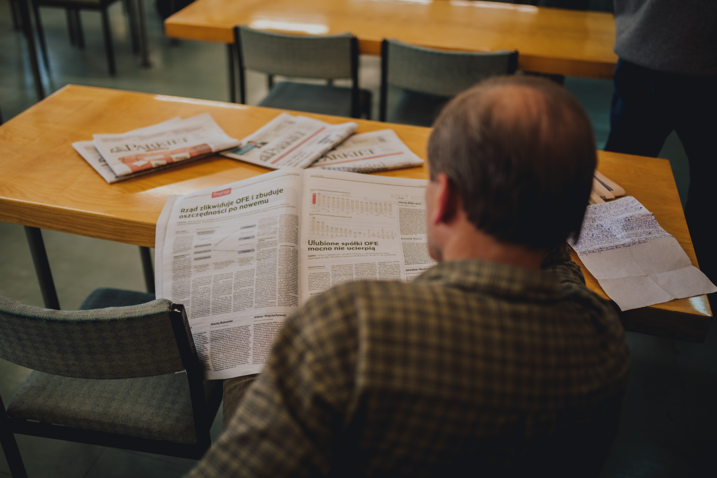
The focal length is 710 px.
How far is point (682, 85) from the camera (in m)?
2.000
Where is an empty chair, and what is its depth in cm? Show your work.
Position in the image: (305, 66)
Edges: (236, 44), (369, 93)
Size in the image = sqrt((369 - 236)**2 + (93 - 44)**2) = 142 px
True size ~ 48.2 cm
Depth = focal length * true size / size in the image = 710 * 48.2 / 142 = 241.0 cm
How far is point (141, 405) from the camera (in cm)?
145.5
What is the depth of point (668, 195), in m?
1.641
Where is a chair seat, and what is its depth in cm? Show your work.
Position in the image: (113, 405)
Edges: (13, 399), (219, 392)
Size in the image = sqrt((219 - 13)**2 + (399 - 392)**2) = 206 px
True size ~ 42.5 cm
Depth = focal length * true size / size in the image = 710 * 42.5 / 206 = 146.5 cm
